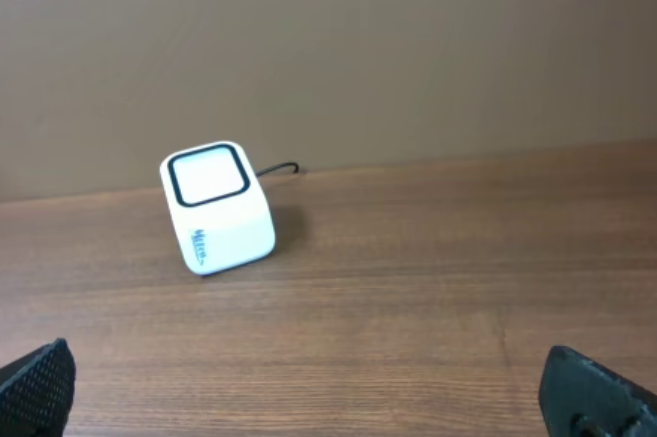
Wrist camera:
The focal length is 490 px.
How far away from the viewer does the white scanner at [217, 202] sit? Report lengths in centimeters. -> 45.6cm
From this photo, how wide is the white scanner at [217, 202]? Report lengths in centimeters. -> 8.8cm
